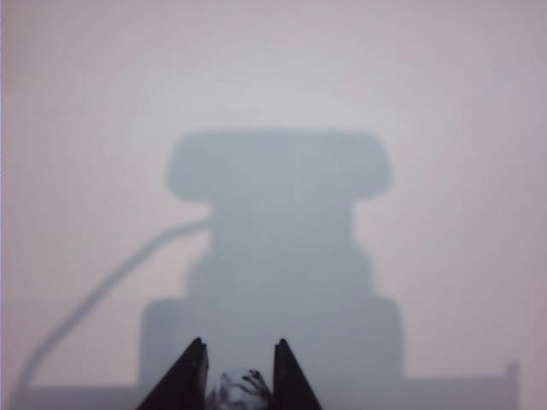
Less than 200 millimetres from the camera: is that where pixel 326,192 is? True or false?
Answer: true
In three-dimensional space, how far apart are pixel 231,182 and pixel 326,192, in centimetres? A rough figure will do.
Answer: 4
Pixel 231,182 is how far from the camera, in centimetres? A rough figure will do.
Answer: 15
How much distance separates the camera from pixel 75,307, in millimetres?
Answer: 142
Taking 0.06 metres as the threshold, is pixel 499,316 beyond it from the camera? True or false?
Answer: true
